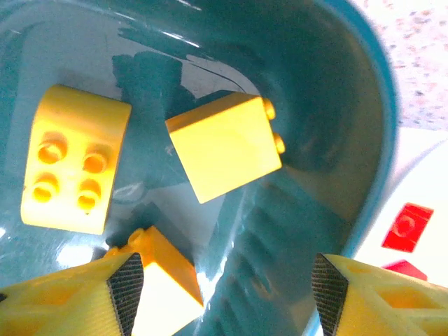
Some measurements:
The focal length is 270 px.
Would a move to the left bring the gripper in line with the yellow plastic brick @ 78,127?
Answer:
Yes
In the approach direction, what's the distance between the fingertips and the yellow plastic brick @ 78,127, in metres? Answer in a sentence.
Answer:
Measured along the approach axis, the fingertips are short of the yellow plastic brick @ 78,127 by 0.03 m.
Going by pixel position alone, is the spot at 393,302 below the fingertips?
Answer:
Yes.
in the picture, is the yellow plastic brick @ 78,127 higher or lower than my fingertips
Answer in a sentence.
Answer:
The yellow plastic brick @ 78,127 is higher in the picture.
